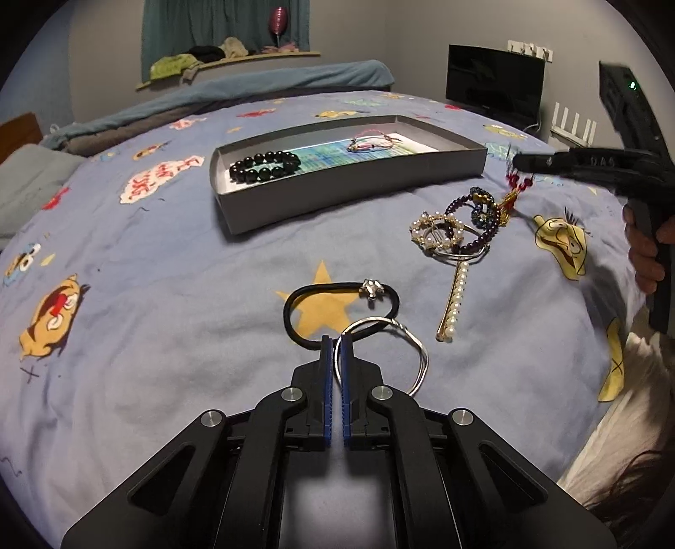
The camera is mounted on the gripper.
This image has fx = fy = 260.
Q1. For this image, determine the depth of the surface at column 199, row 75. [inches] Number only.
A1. 56.0

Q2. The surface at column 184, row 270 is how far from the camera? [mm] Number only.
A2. 164

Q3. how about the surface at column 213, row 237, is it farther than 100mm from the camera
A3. yes

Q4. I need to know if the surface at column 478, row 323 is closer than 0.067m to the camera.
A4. no

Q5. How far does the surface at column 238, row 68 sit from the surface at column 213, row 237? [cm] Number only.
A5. 232.6

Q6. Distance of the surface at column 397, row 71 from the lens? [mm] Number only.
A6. 1787

